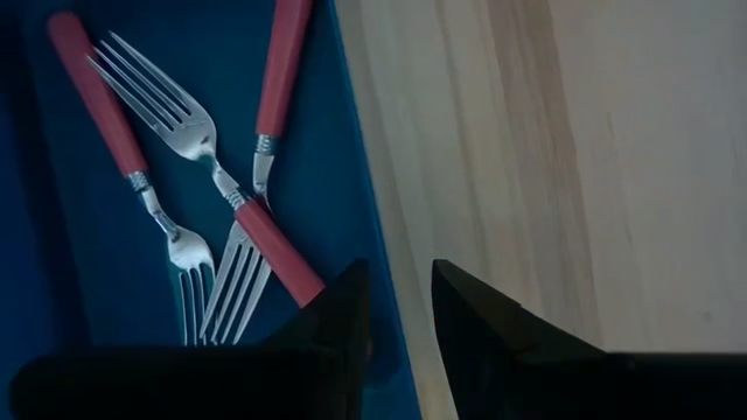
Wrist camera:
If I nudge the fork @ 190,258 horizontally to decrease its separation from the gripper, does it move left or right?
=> Right
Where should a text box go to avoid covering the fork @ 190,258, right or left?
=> Right
